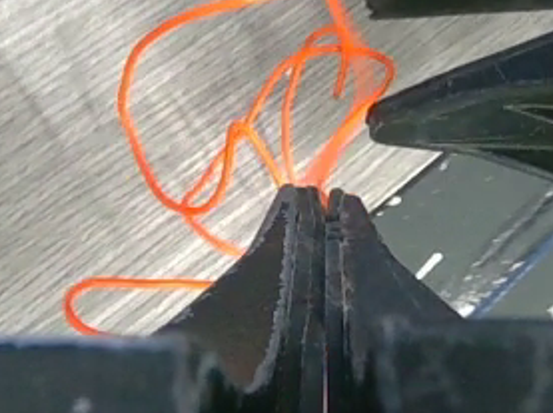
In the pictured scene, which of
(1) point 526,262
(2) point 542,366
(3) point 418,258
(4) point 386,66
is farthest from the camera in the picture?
(1) point 526,262

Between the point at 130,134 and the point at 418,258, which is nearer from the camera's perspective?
the point at 130,134

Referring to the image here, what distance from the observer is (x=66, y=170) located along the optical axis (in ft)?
0.724

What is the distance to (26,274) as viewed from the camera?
0.222 metres

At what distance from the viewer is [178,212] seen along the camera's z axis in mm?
238

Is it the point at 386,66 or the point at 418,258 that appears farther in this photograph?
the point at 418,258

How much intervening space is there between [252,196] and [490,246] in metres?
0.102

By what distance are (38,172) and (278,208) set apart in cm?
10.8

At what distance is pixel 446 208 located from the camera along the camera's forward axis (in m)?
0.283

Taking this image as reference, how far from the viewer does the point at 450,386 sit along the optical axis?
1.33 inches

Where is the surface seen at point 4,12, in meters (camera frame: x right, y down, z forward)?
(-0.071, -0.051, 0.206)

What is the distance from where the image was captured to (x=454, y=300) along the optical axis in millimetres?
291

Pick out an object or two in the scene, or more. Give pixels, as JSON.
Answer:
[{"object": "tangled orange cable", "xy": [304, 58]}]

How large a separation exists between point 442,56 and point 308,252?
0.586 feet

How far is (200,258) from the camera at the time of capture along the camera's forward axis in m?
0.244

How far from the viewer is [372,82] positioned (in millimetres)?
259

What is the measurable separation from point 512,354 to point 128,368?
17 millimetres

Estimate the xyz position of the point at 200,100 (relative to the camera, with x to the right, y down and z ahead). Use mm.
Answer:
(-22, -32, 234)
